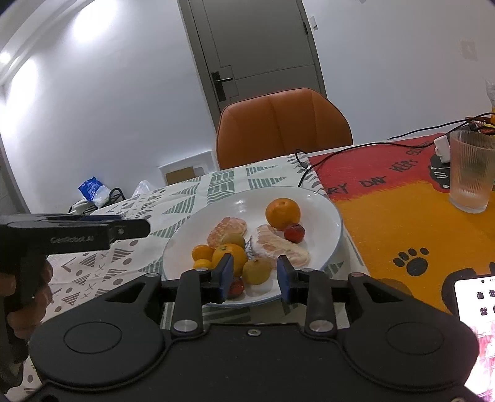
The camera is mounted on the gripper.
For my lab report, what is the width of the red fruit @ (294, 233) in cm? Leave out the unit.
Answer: 2.3
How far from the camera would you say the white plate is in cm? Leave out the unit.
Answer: 26.1
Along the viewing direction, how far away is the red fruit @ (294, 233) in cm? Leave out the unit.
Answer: 25.6
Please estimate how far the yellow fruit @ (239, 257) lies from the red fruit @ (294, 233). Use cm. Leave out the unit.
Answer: 6.8
